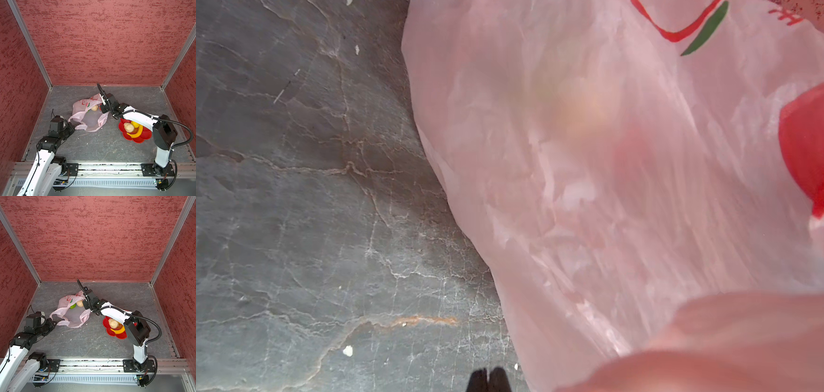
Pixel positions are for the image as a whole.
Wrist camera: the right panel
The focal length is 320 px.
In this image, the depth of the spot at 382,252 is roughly 21.1 centimetres.
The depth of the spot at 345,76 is 20.1 centimetres.
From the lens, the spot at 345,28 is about 20.3 centimetres away.
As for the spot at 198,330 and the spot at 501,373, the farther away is the spot at 198,330.
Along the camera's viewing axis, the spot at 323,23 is 19.4 centimetres out.
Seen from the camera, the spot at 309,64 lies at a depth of 18.7 centimetres.
